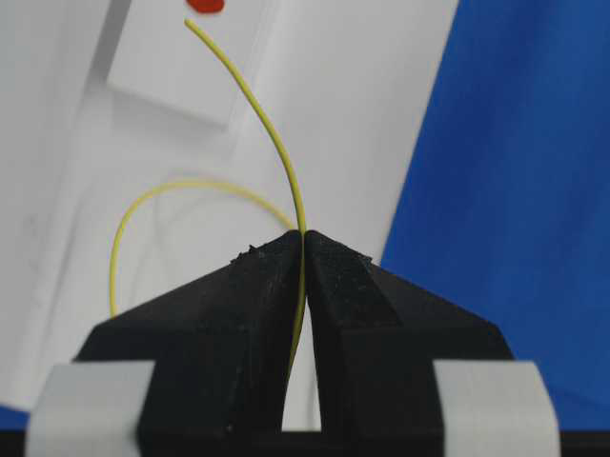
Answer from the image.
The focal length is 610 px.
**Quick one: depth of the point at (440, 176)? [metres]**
The camera is 0.308 m from the point at (440, 176).

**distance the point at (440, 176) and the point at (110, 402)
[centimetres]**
The distance is about 26.4 cm.

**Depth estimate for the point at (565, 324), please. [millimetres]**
320 mm, roughly.

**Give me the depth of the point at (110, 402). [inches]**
Around 2.6 in.

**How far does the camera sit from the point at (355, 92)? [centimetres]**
29.6 cm from the camera.

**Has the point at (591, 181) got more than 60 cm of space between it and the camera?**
No

